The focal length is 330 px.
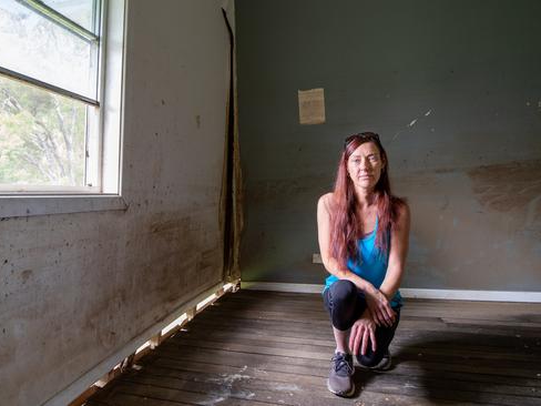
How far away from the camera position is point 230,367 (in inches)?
67.1

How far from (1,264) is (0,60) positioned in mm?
705

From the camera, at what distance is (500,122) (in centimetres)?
300

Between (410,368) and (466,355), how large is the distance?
0.39 metres

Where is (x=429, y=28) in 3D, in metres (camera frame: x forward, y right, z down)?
(3.07, 1.40, -1.55)

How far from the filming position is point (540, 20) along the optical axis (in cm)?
296

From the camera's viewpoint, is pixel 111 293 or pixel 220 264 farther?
pixel 220 264

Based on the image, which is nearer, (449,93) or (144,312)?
(144,312)

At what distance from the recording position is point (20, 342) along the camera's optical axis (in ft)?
3.57

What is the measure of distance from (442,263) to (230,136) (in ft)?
7.40

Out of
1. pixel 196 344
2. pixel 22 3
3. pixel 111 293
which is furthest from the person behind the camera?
pixel 196 344

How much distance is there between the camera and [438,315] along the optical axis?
2574mm

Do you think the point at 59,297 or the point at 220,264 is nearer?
the point at 59,297

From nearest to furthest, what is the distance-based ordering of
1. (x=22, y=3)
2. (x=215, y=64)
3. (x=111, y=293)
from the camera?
(x=22, y=3), (x=111, y=293), (x=215, y=64)

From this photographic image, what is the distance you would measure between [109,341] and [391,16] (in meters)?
3.39

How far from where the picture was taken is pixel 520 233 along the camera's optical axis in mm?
2969

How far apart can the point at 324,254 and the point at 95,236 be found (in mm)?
1099

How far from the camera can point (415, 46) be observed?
10.1 feet

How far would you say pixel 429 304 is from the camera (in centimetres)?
285

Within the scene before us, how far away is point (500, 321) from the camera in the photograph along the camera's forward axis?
2.46 m

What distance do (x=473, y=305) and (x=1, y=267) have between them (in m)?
3.18

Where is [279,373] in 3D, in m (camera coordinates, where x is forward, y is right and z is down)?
(1.66, 0.04, 0.84)

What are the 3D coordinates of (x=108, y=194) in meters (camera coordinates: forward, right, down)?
(1.56, -0.79, -0.04)
